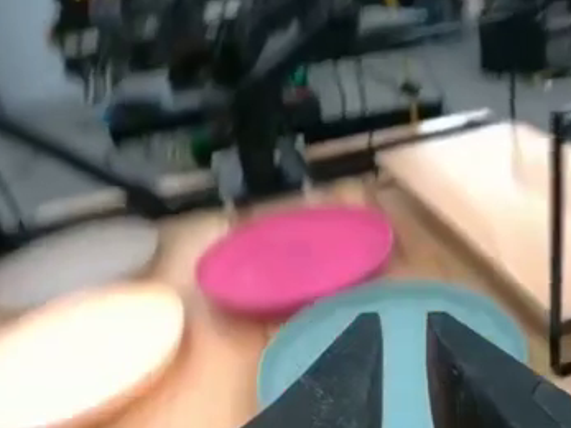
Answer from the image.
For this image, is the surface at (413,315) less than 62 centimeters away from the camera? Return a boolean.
True

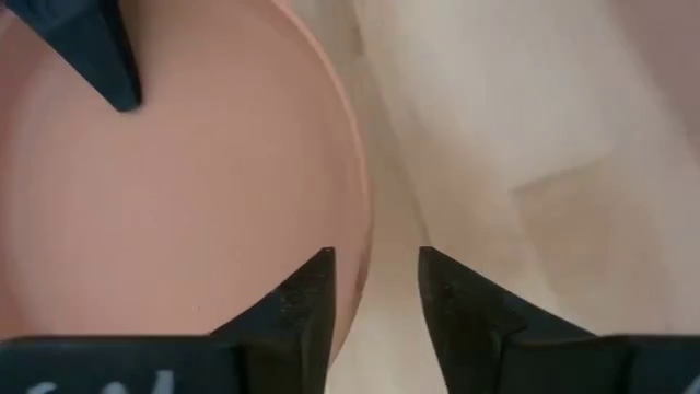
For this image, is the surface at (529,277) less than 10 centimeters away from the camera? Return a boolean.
False

